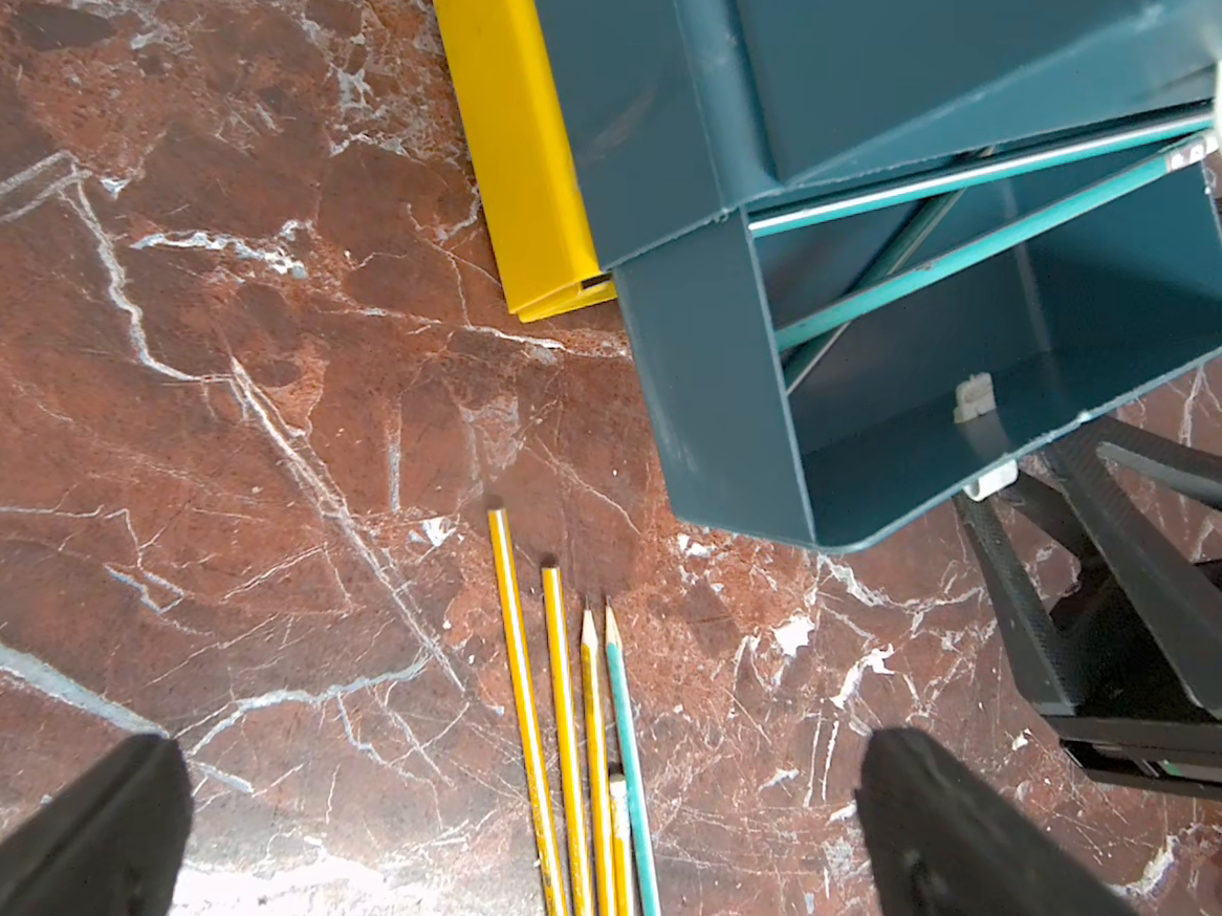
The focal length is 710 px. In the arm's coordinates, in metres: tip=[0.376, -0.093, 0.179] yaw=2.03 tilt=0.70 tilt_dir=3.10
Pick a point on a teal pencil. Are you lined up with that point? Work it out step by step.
Teal pencil: pixel (613, 640)
Where the gripper would land if lowered vertically: (342, 583)
Error right in the image ≈ 0.107 m
Error up in the image ≈ -0.027 m
Image right, in the arm's axes = (cos(yaw), sin(yaw)) = (cos(2.03), sin(2.03)) = (-0.443, 0.896)
Image up, in the arm's axes = (-sin(yaw), cos(yaw)) = (-0.896, -0.443)
Move = error right × image right + error up × image up = 0.107 × (-0.443, 0.896) + (-0.027) × (-0.896, -0.443) = (-0.023, 0.108) m
New position = tip + move = (0.376, -0.093) + (-0.023, 0.108) = (0.353, 0.015) m
Distance to move = √((-0.023)² + 0.108²) = 0.110 m
Lined up (within 0.02 m)? 0.110 ≥ 0.02, so no
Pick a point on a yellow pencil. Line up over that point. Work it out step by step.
Yellow pencil: pixel (501, 526)
Where the gripper would land if lowered vertically: (342, 583)
Error right in the image ≈ 0.059 m
Error up in the image ≈ 0.017 m
Image right, in the arm's axes = (cos(yaw), sin(yaw)) = (cos(2.03), sin(2.03)) = (-0.443, 0.896)
Image up, in the arm's axes = (-sin(yaw), cos(yaw)) = (-0.896, -0.443)
Move = error right × image right + error up × image up = 0.059 × (-0.443, 0.896) + 0.017 × (-0.896, -0.443) = (-0.041, 0.045) m
New position = tip + move = (0.376, -0.093) + (-0.041, 0.045) = (0.335, -0.048) m
Distance to move = √((-0.041)² + 0.045²) = 0.061 m
Lined up before moving (within 0.02 m)? 0.061 ≥ 0.02, so no
